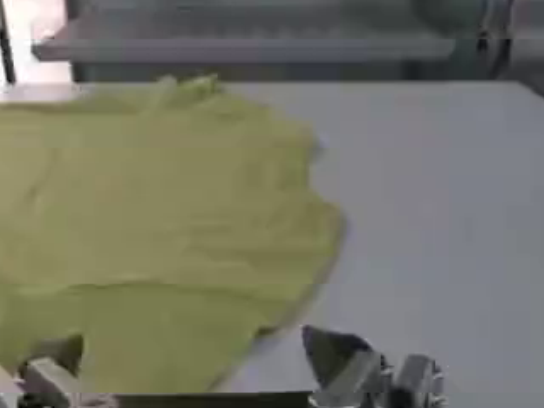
is the surface at (216, 160) nearer to camera compared to the surface at (471, 364)
a: Yes
b: No
b
Which of the surface at (242, 311) and the surface at (441, 119) is the camera farther from?
a: the surface at (441, 119)
b: the surface at (242, 311)
a
distance from camera to the surface at (345, 328)?
a: 0.192 m
b: 0.303 m
c: 0.476 m
b
Can you tell if the surface at (357, 70) is more than 0.94 m away from the camera?
a: Yes
b: No
a
Measure the straight-line distance from the surface at (216, 160) to the surface at (242, 311).
a: 1.272 m
b: 0.702 m
c: 0.387 m
d: 0.214 m
d
The surface at (345, 328) to the surface at (441, 119), how far?
a: 0.361 m
b: 0.650 m
a
The surface at (357, 70) is how far from the surface at (471, 364)?
a: 2.991 m
b: 1.371 m
b
